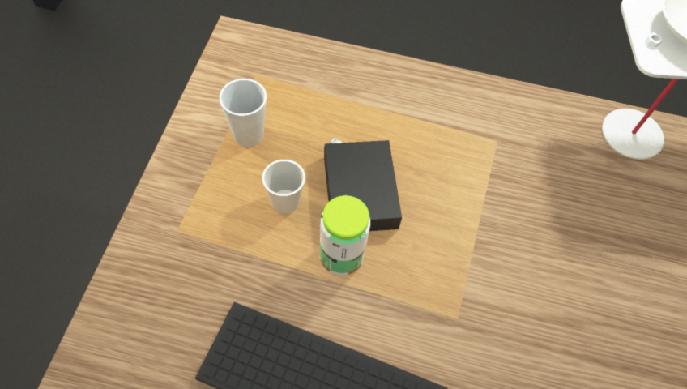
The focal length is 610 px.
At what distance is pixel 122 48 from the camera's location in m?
2.169

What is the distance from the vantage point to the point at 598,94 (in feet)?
7.126

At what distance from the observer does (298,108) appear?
46.65 inches

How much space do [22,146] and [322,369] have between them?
1486mm

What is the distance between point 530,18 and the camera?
2348mm

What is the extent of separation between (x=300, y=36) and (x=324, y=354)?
680mm

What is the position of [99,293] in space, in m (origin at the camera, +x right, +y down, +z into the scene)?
(-0.394, 0.160, 0.978)

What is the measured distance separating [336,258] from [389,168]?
211 mm

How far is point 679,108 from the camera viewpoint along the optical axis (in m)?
2.159

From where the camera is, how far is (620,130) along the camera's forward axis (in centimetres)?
118.7

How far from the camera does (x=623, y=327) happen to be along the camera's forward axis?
0.994m

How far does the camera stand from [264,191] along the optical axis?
1.088 m

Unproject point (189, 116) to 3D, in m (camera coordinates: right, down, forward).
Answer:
(-0.296, -0.150, 1.163)

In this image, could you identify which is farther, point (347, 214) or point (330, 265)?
point (330, 265)

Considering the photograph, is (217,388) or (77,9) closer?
(217,388)

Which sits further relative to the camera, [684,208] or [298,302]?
[684,208]

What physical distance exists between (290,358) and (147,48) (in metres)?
1.594
